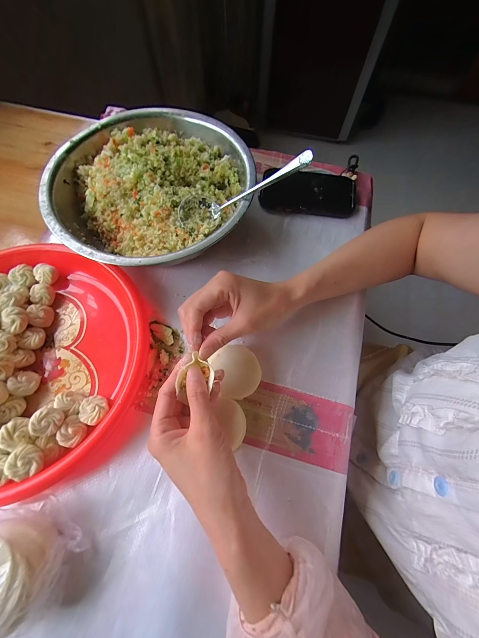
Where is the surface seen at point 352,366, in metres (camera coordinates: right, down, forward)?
(0.145, 0.061, 0.332)

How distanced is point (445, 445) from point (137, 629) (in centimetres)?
32.5

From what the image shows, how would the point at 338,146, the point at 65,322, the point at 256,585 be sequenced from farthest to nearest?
the point at 338,146 > the point at 65,322 > the point at 256,585

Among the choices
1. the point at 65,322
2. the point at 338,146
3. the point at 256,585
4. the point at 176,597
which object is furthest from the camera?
the point at 338,146

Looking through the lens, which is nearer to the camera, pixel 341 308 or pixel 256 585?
pixel 256 585

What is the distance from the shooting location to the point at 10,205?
43.3 centimetres

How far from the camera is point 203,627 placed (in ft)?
0.76

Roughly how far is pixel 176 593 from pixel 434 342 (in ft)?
1.79

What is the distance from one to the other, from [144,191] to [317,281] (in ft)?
0.87

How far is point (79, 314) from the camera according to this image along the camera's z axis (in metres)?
0.35

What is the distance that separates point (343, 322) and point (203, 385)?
0.21 m

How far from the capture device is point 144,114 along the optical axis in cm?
40.6

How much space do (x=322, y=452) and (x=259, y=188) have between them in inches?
12.72

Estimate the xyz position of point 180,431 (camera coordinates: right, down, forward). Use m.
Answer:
(-0.053, 0.101, 0.230)

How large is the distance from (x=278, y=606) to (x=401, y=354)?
0.42 metres

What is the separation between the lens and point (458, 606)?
196 mm

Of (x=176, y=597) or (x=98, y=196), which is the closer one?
(x=176, y=597)

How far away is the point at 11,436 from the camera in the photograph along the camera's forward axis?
0.26m

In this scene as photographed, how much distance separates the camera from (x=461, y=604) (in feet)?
0.64

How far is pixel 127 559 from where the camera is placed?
0.26m

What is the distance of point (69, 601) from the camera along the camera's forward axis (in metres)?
0.24

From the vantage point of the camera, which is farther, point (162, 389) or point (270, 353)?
point (270, 353)

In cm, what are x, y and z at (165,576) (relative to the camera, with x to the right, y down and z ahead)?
(-7.1, 24.7, 24.7)
